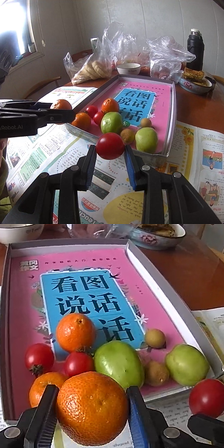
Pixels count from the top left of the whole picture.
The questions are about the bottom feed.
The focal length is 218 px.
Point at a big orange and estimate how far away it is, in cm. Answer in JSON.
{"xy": [92, 407], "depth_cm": 9.8}
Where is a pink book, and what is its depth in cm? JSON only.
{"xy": [85, 291], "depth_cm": 31.0}
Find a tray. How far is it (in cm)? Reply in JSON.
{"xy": [172, 302], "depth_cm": 29.3}
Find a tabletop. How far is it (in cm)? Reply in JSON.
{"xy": [205, 277], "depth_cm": 42.2}
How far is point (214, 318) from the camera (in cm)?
33.0
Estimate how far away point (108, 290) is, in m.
0.318
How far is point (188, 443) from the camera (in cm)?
7.1
